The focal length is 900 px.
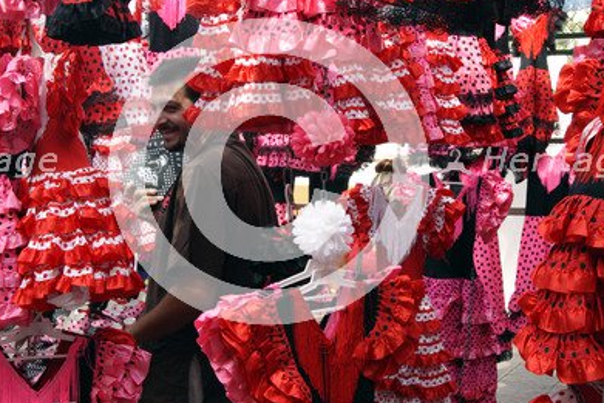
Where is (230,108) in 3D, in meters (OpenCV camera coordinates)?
(-0.20, -0.26, 2.50)

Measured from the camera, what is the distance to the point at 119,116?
9.37 feet

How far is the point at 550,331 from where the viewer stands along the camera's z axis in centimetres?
217

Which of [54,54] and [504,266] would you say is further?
[504,266]

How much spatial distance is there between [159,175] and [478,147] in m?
1.52

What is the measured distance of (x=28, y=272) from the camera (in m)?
2.43

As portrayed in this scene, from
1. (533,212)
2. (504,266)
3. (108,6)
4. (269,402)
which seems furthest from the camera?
(504,266)

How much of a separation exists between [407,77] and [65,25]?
99 centimetres

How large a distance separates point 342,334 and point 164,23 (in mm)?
2581

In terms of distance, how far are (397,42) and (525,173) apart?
2874 mm

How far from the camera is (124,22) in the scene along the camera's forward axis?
8.07ft

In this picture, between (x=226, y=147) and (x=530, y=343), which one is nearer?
(x=530, y=343)

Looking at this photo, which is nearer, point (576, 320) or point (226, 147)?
point (576, 320)

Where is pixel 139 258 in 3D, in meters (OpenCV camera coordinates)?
(-0.54, 0.19, 2.97)

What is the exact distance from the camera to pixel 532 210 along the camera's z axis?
5.72 meters

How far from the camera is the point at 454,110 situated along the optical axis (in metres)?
3.48

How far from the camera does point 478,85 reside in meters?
3.97

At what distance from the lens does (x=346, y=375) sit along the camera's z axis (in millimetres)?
2186

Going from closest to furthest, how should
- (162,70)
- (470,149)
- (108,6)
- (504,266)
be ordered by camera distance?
(108,6) < (162,70) < (470,149) < (504,266)

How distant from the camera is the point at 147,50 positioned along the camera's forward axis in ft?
12.1

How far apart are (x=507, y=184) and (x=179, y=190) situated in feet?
7.01

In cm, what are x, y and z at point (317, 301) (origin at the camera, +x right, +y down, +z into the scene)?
(4, 24, 218)

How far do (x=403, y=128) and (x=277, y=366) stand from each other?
91 centimetres
